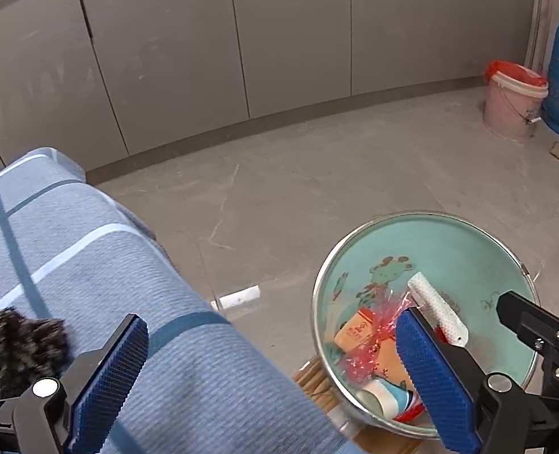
nearer to lens (the surface at (150, 51) / the surface at (522, 266)): surface at (522, 266)
3D distance between the surface at (230, 157) and the surface at (522, 266) (centimetres): 99.2
z offset the surface at (230, 157) from the surface at (207, 225) (centimetres): 21.4
